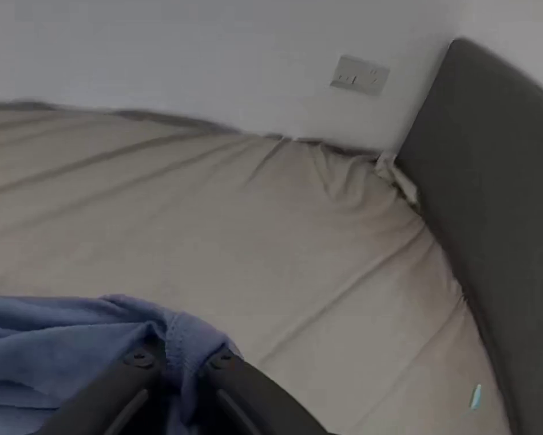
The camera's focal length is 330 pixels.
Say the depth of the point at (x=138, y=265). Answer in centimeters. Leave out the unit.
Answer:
51.8
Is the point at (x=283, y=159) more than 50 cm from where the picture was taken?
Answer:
yes
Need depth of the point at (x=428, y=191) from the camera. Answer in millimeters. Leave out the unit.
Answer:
938
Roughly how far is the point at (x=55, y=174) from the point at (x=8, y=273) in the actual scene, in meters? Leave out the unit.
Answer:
0.271
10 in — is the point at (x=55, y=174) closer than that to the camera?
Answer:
no
